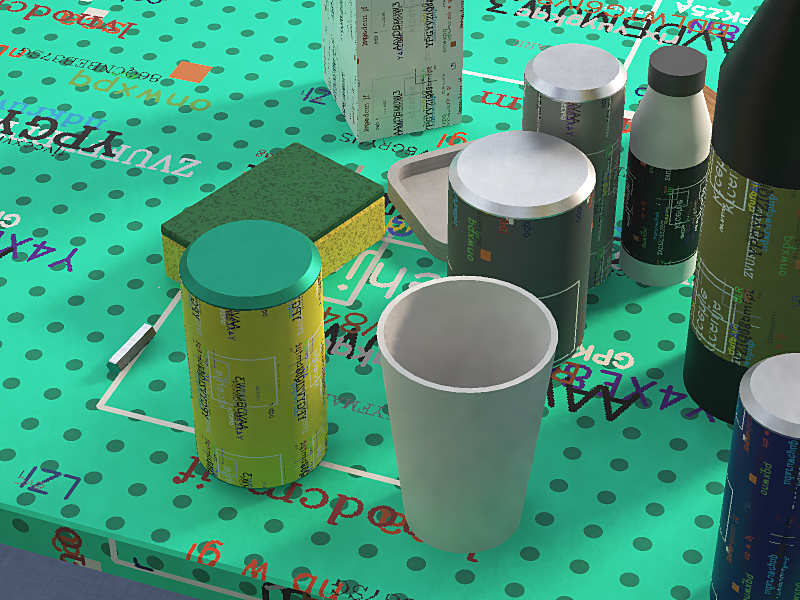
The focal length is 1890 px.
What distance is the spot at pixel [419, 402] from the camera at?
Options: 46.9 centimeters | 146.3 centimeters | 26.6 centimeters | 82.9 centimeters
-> 82.9 centimeters
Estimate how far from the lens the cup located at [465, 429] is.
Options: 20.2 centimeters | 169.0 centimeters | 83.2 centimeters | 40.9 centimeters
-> 83.2 centimeters
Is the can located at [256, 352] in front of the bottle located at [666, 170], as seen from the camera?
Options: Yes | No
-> Yes
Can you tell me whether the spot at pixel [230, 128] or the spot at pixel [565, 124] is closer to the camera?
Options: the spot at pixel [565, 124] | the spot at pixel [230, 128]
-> the spot at pixel [565, 124]
